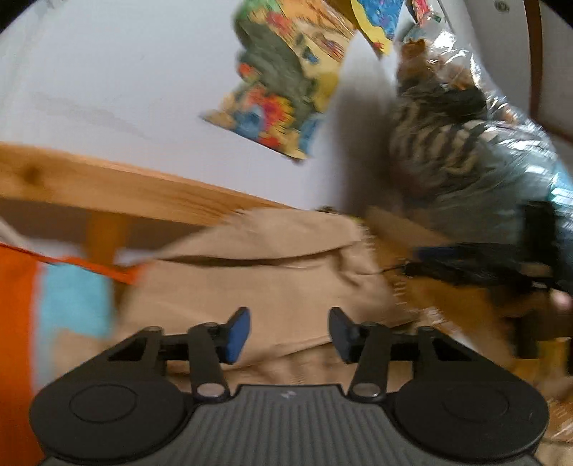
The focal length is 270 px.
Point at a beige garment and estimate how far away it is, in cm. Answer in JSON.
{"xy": [289, 266], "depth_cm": 28.7}
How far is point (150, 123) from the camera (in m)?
0.294
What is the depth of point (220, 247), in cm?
24.8
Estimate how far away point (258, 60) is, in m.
0.349
